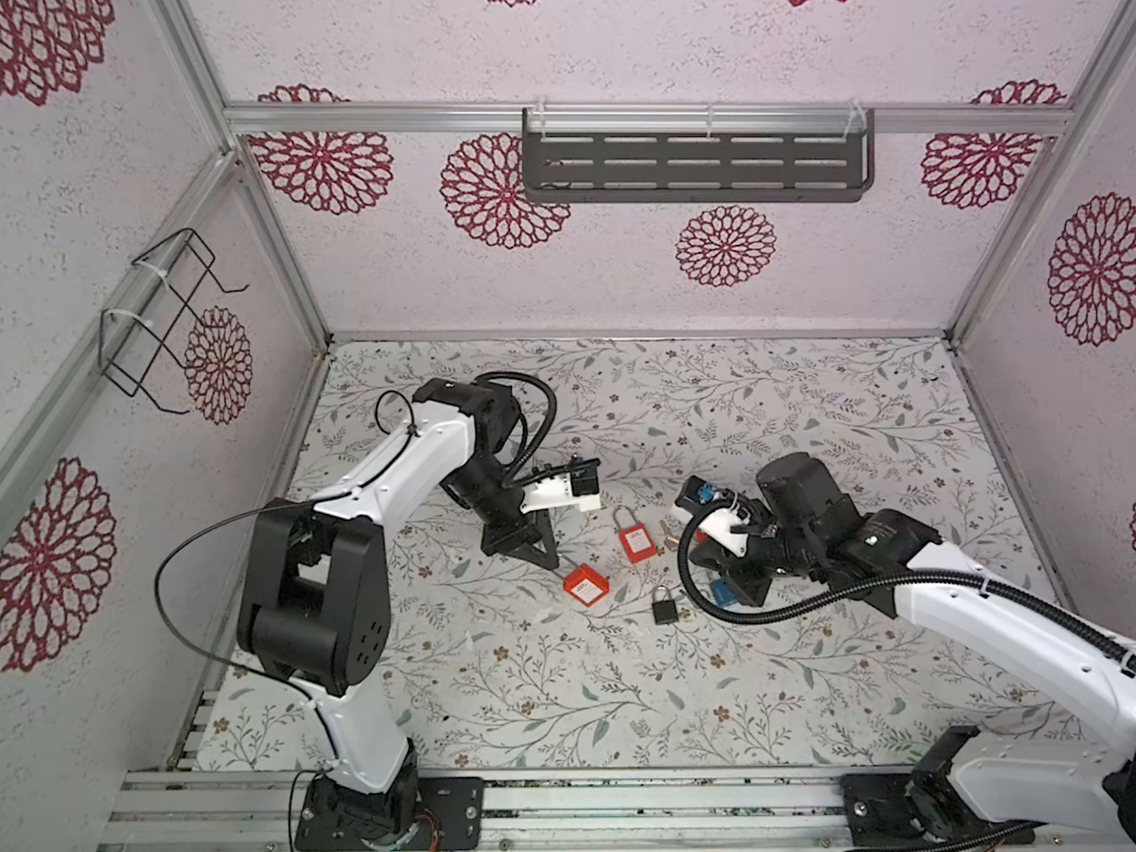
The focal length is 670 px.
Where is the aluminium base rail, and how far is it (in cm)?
(784, 815), 77.0 cm
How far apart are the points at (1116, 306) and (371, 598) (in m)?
0.993
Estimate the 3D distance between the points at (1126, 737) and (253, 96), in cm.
115.1
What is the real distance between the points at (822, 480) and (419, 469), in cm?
36.4
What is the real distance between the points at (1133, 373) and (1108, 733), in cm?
61.5
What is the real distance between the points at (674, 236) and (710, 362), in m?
0.231
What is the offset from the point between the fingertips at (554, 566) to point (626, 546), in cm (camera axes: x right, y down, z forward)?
9.0, 0.5, 13.6
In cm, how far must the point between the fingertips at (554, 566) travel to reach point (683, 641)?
21.1
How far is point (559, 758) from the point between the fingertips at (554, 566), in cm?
22.3
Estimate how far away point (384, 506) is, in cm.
52.3
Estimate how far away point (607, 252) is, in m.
1.147
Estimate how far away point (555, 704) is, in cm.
83.7
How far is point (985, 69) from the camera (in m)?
0.909
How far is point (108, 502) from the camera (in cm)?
75.7
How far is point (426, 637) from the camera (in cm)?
88.9
